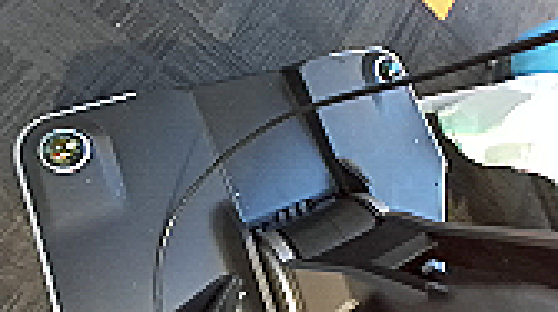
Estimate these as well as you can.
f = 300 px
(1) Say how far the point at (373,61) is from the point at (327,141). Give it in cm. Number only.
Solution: 19.7
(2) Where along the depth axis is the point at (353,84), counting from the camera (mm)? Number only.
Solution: 544
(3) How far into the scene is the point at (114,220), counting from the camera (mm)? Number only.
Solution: 367
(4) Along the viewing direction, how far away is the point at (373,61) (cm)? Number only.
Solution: 56.8
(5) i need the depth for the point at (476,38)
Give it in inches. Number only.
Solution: 43.9
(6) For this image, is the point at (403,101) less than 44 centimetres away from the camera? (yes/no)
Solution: No
